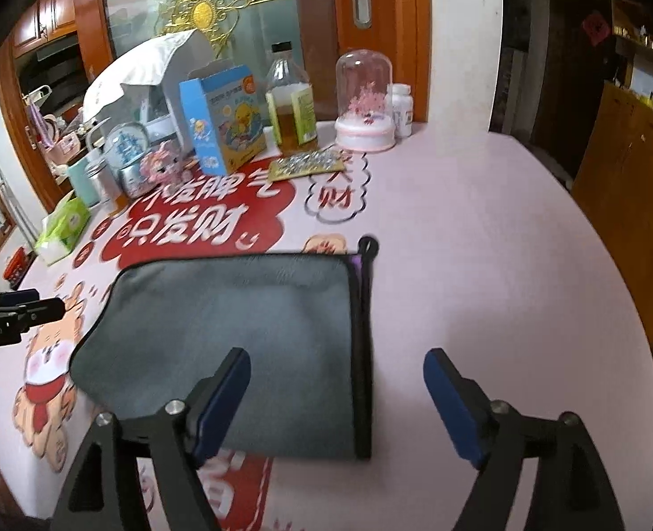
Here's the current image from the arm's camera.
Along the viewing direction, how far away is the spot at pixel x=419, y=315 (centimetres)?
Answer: Approx. 22.2 centimetres
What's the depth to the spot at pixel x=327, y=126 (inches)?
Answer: Approx. 20.9 inches
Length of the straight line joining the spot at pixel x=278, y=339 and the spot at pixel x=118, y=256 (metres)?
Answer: Approx. 0.313 metres
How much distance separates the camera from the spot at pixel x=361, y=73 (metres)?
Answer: Approx. 0.349 metres
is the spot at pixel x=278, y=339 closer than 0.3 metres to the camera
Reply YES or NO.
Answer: YES
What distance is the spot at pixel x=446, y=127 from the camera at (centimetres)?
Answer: Approx. 51.0 centimetres
